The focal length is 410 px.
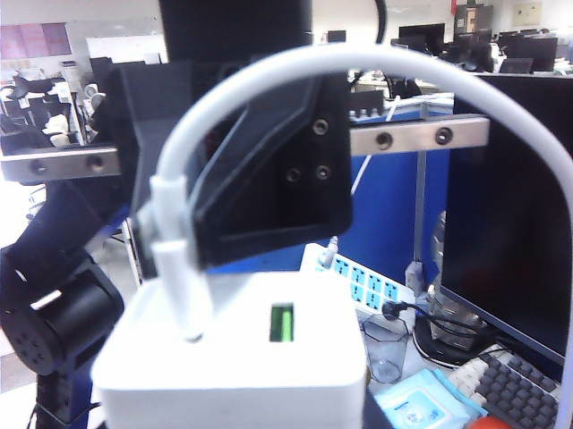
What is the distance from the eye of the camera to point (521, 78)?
47.8cm

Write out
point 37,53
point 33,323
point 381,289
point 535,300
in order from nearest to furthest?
point 33,323, point 535,300, point 381,289, point 37,53

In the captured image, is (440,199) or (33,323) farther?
(440,199)

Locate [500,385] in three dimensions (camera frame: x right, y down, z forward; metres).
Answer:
(0.340, 0.282, 0.668)

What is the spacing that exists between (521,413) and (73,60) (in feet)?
17.570

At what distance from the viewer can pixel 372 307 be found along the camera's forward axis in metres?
0.816

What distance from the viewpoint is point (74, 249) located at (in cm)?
34.5

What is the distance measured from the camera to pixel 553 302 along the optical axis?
522 millimetres

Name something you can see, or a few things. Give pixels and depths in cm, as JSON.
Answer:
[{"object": "keyboard", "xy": [524, 393], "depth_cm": 64.6}]

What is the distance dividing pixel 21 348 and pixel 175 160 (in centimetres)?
39.2

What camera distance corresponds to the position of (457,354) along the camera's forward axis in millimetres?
756

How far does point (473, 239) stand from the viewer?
60.7cm

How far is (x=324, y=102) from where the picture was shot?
5.15 inches

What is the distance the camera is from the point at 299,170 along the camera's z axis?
14.1cm

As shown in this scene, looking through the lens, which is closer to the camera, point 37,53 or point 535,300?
point 535,300

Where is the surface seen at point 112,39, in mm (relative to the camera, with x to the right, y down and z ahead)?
(-2038, -1973, 4652)

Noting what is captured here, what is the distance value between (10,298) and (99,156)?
0.274m

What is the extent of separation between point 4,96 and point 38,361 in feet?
11.701
